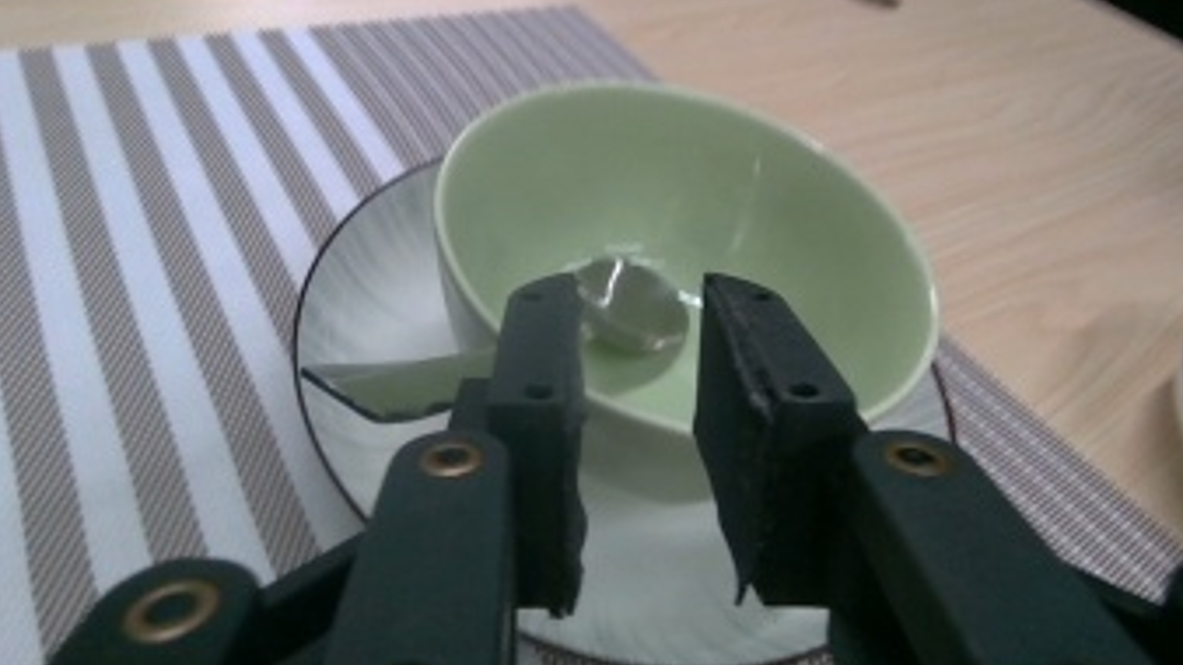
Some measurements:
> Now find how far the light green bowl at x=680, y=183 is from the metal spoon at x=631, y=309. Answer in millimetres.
42
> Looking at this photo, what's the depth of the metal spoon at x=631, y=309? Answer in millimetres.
229
